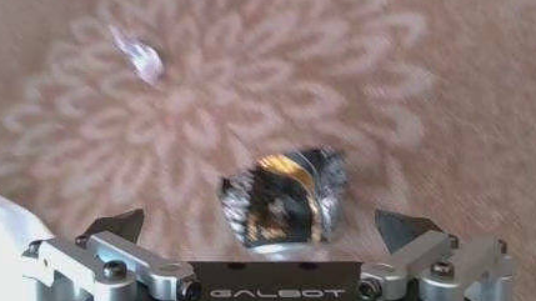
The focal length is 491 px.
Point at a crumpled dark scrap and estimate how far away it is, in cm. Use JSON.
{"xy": [286, 195], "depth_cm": 33.3}
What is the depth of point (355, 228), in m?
0.34
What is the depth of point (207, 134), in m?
0.44
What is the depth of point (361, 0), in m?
0.45
